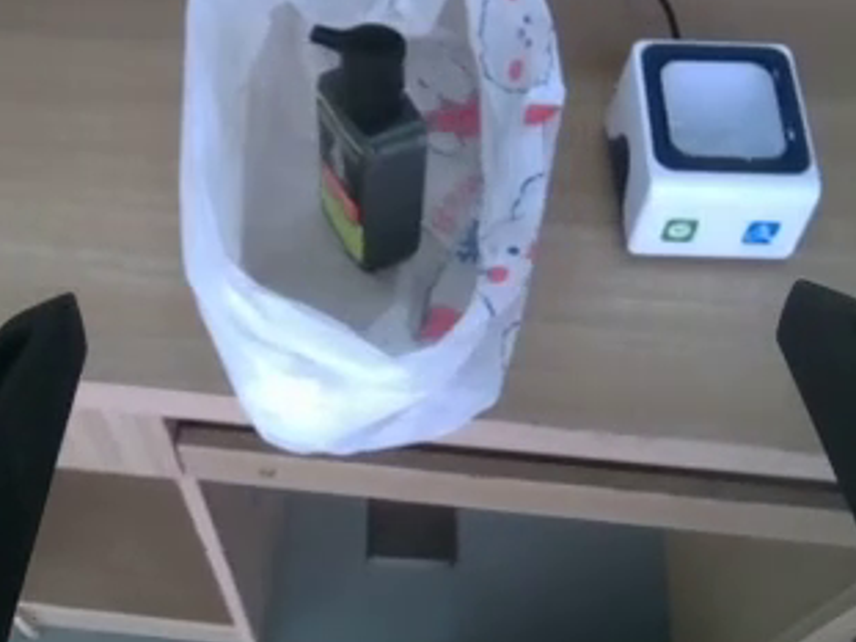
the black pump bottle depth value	17.4 inches
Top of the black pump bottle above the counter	5.3 inches
